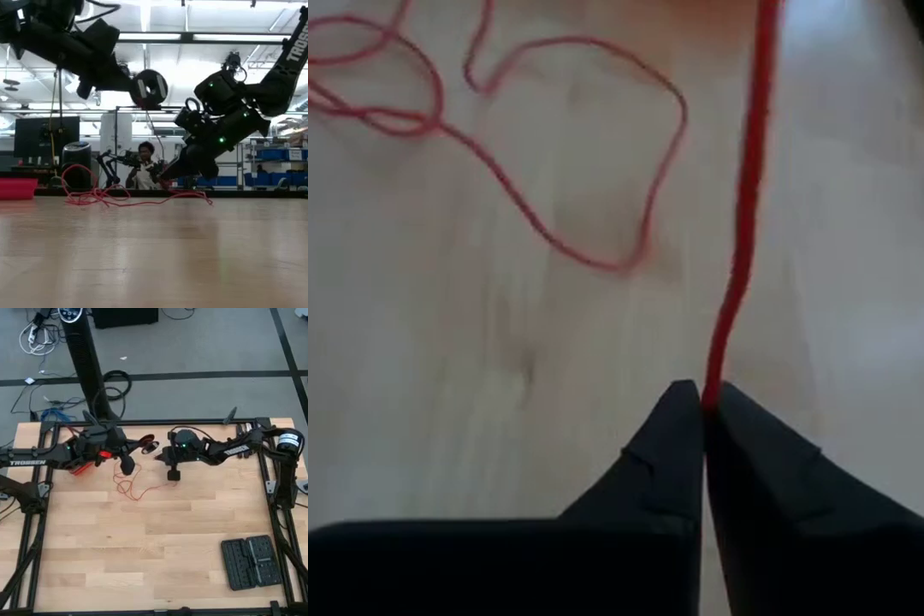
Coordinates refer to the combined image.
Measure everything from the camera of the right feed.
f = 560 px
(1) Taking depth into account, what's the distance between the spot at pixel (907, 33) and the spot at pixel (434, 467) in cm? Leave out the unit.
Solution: 37.9
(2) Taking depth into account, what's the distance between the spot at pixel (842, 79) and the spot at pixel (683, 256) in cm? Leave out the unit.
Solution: 17.4
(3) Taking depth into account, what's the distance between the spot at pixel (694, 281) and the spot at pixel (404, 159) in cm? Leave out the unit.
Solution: 10.0
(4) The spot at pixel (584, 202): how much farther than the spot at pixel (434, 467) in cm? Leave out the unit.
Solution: 5.9
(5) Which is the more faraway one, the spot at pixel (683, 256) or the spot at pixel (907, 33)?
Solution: spot at pixel (907, 33)
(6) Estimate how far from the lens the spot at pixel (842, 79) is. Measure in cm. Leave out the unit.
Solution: 28.8
